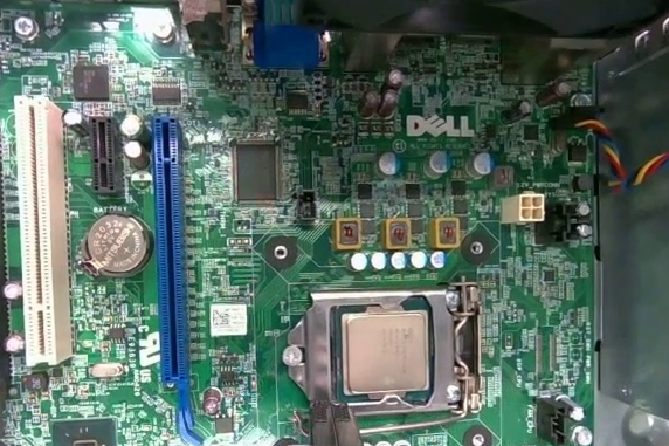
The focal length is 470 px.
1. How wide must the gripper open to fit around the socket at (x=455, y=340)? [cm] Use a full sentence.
The true width of the socket at (x=455, y=340) is 4.6 cm.
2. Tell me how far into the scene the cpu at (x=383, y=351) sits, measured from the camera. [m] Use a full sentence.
The cpu at (x=383, y=351) appears at a camera distance of 0.169 m.
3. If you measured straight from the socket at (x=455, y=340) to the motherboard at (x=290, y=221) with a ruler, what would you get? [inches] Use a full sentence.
The direct distance between the socket at (x=455, y=340) and the motherboard at (x=290, y=221) works out to 3.0 in.
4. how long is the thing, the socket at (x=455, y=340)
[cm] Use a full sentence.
Tip to tip, the socket at (x=455, y=340) measures about 7.5 cm.
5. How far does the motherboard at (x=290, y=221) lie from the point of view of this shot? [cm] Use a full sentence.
The motherboard at (x=290, y=221) has a depth from the camera of 17.0 cm.
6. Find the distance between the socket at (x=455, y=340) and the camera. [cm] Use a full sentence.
In camera coordinates, the socket at (x=455, y=340) has a depth of 17.6 cm.
